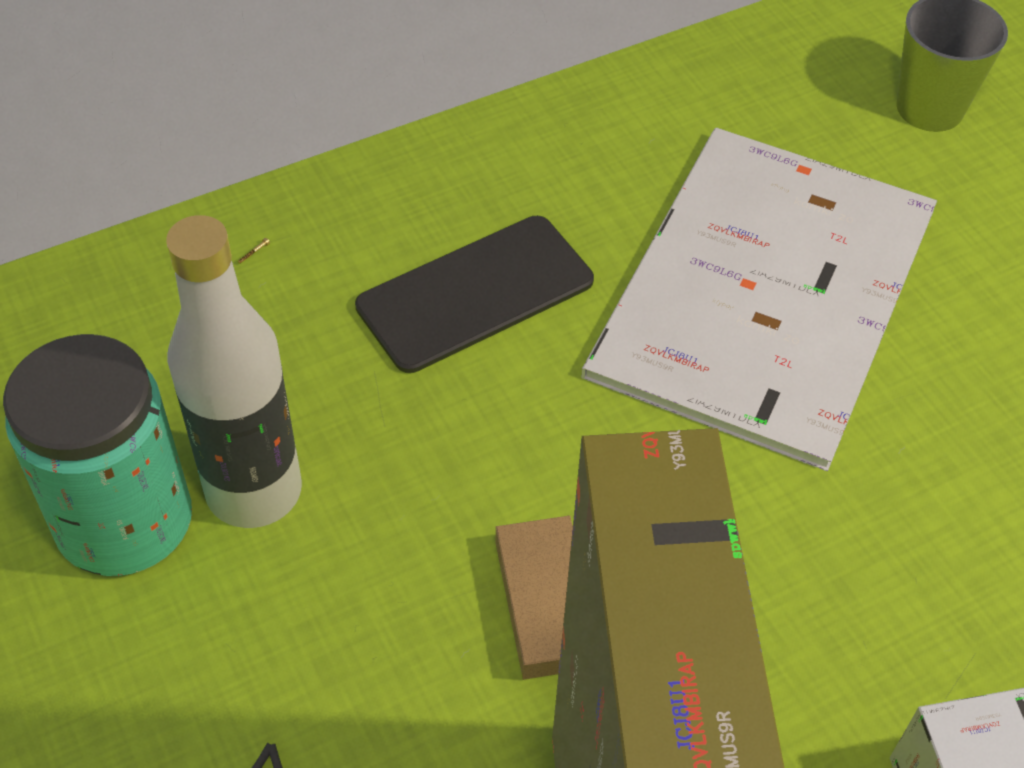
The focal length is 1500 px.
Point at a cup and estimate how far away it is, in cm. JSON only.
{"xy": [941, 77], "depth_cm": 107.7}
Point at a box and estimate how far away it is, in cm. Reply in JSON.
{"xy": [536, 588], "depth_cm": 86.9}
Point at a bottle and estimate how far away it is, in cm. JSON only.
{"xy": [229, 383], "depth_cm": 79.9}
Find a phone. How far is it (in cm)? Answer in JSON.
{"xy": [473, 293], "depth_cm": 101.6}
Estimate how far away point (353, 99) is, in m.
2.352
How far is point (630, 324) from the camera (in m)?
0.998
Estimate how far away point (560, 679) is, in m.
0.759
